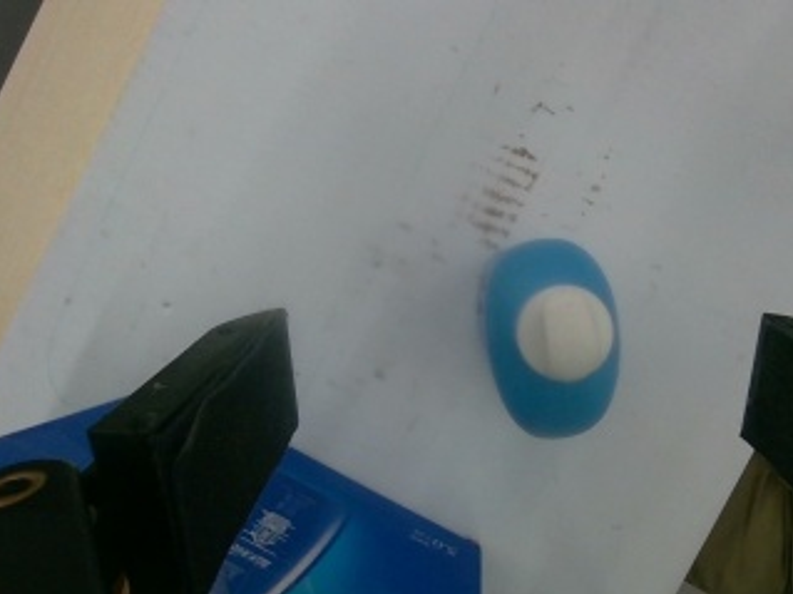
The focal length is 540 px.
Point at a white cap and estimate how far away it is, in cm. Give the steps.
Pixel: (565, 329)
Edges: (518, 334), (612, 334)
Apparent size = 612 - 518 = 94 px
Real size ~ 3.2 cm
Depth = focal length * real size / apparent size = 540 * 3.2 / 94 = 18.4 cm
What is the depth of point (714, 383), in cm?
37.5
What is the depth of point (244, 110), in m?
0.368
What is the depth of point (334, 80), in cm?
36.7
